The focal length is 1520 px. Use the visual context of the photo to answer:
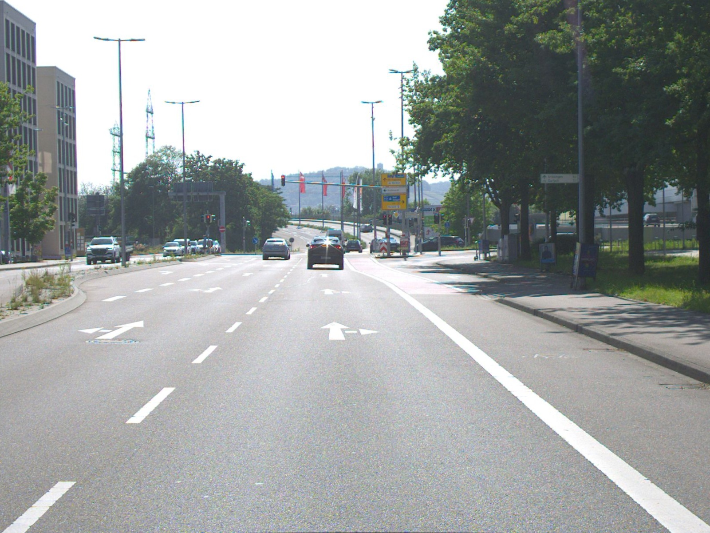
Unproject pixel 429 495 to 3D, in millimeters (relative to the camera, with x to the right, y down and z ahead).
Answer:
(450, 1368, 9150)

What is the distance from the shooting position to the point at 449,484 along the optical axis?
9.59m

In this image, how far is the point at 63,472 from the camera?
1002 cm

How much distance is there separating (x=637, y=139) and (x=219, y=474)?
121 ft

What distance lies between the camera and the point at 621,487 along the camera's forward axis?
9.49 m

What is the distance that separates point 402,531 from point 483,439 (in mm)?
3790

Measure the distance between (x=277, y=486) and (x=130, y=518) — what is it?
53.9 inches

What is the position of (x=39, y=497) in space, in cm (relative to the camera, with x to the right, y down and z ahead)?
(-187, 136, 904)

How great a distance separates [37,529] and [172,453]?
299 centimetres

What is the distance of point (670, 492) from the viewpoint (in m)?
9.30

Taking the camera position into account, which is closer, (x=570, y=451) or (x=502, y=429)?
(x=570, y=451)

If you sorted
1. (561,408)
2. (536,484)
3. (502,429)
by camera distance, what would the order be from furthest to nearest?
(561,408)
(502,429)
(536,484)

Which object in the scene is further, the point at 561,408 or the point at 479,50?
the point at 479,50

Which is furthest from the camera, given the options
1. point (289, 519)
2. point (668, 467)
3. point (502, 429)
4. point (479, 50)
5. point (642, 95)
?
point (479, 50)

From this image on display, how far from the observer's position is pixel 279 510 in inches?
345

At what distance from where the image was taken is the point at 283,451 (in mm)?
11063

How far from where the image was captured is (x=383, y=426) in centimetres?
1255

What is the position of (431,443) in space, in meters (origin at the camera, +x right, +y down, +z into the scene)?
(0.58, 1.33, 11.56)

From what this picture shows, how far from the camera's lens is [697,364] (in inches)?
690

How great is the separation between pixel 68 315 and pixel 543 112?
82.0 feet

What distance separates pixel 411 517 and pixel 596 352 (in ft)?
39.9

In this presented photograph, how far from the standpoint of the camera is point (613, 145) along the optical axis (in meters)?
45.4

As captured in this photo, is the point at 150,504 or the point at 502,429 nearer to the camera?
the point at 150,504
